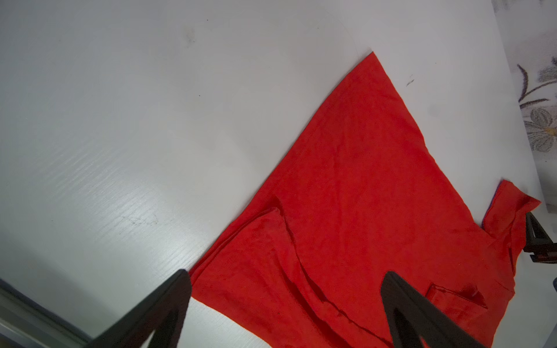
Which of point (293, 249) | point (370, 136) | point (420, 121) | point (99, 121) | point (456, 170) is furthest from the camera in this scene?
point (456, 170)

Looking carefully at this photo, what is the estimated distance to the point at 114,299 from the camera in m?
0.20

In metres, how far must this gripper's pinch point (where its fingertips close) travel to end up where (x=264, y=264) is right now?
0.16

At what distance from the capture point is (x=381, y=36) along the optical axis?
269mm

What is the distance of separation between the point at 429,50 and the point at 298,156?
268 millimetres

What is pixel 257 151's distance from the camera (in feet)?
0.75

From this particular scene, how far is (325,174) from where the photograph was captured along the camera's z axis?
0.852 ft

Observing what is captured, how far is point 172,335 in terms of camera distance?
0.08 meters

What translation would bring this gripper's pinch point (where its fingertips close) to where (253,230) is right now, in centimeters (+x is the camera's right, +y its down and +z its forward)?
(-3.3, 1.4, 13.7)

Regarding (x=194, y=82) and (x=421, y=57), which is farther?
(x=421, y=57)

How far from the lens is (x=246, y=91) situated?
0.22 meters

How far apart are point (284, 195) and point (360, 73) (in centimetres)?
18.5

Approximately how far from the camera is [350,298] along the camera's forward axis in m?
0.30

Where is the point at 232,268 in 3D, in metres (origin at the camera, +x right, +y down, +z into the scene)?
(-0.057, 0.105, 0.229)

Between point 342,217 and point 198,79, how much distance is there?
0.789 feet

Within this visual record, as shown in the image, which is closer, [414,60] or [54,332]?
[54,332]

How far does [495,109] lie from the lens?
370mm

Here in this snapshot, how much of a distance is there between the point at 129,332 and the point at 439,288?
1.588 ft

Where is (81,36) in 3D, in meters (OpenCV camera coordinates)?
(-0.172, -0.110, 0.168)

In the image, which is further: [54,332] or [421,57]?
[421,57]

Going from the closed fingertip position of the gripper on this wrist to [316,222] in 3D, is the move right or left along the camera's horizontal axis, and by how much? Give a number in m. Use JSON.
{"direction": "right", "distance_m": 0.048}

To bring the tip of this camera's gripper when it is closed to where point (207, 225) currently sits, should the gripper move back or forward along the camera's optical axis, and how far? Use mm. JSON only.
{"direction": "forward", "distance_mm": 123}

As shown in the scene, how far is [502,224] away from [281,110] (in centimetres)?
52.5

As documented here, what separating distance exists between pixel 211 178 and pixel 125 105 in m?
0.10

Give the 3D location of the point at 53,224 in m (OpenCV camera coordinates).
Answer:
(-0.205, 0.044, 0.175)

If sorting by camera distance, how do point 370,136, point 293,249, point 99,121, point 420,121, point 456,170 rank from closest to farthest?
point 99,121 → point 293,249 → point 370,136 → point 420,121 → point 456,170

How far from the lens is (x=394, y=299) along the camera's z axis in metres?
0.08
